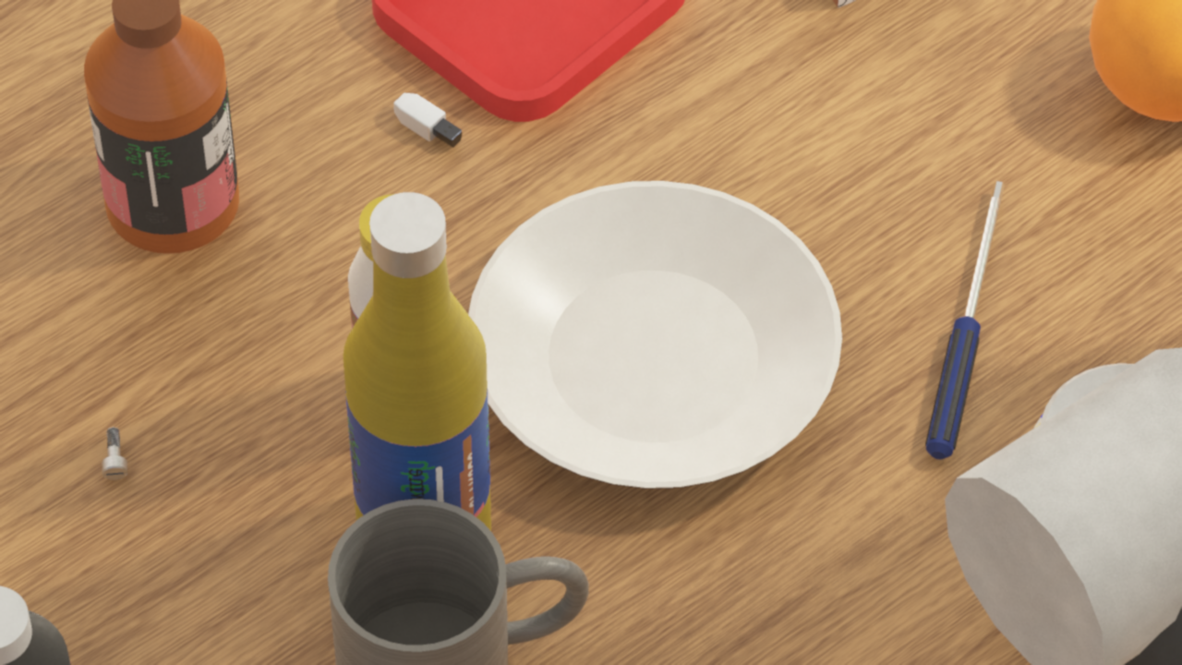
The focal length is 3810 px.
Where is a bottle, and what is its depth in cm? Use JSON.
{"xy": [162, 127], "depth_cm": 171.5}
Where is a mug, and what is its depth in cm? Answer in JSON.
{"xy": [435, 589], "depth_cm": 167.0}
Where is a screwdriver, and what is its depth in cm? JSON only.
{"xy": [961, 351], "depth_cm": 174.8}
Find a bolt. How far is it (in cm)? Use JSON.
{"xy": [114, 460], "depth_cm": 171.2}
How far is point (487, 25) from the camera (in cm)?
187.0
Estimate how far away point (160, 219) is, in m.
1.770
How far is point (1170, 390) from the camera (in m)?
1.350
